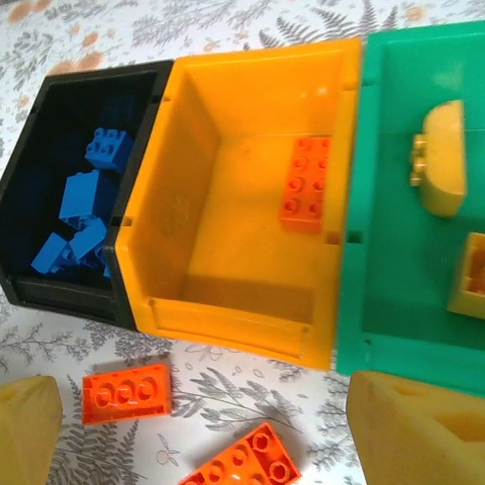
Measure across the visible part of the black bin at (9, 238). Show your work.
Physical span: about 18.1 cm
Opposite edges: (51, 310), (87, 72)
Span in the image = sqrt((87 - 51)^2 + (310 - 72)^2) = 241 px
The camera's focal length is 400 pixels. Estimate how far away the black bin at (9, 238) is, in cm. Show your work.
Distance from the camera = focal length * physical span / span in the image = 400 * 18.1 / 241 = 30.0 cm
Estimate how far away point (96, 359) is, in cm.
29.5
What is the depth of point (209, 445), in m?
0.242
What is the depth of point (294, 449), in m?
0.225
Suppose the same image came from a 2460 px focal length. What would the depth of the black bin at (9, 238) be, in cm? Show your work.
Distance from the camera = focal length * physical span / span in the image = 2460 * 18.1 / 241 = 184.8 cm
